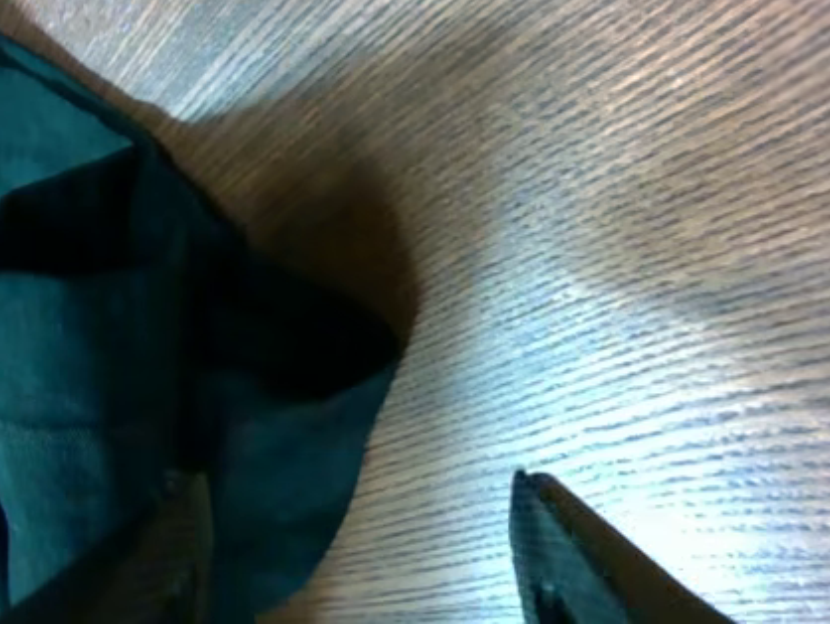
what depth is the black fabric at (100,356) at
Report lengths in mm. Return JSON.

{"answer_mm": 100}

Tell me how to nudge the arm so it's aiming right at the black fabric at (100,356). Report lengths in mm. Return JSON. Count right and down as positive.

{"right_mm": -43, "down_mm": -16}

